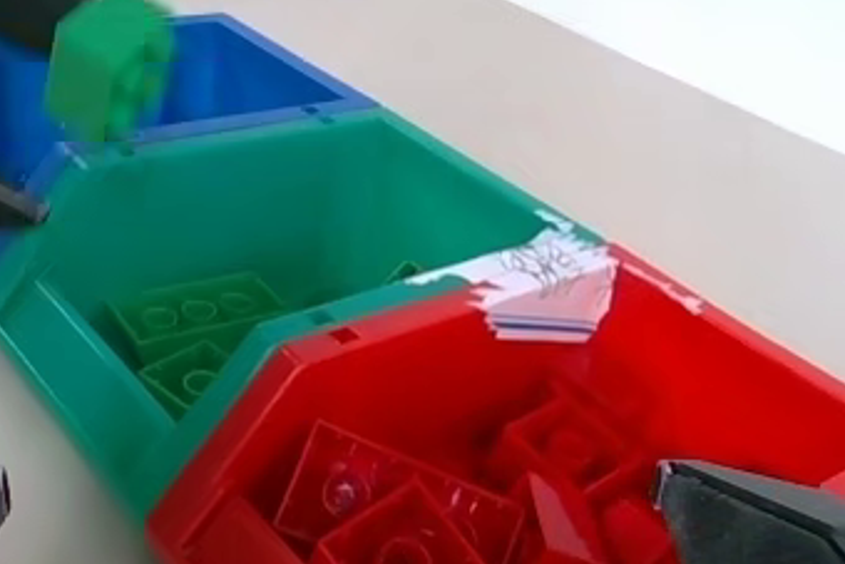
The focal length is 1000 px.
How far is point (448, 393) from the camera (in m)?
0.296
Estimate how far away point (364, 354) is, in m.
0.265
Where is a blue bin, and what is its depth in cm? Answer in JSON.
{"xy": [234, 83], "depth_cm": 45.0}
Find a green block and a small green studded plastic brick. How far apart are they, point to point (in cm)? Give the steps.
Green block: pixel (321, 170), depth ≈ 38.0 cm
Small green studded plastic brick: pixel (113, 40), depth ≈ 24.3 cm
Difference in the image plane ≈ 5.5 cm
Depth difference = 38.0 - 24.3 = 13.7 cm
Total distance = sqrt(difference in the image plane^2 + depth difference^2) = sqrt(5.5^2 + 13.7^2) = 14.8 cm
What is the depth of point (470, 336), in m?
0.290
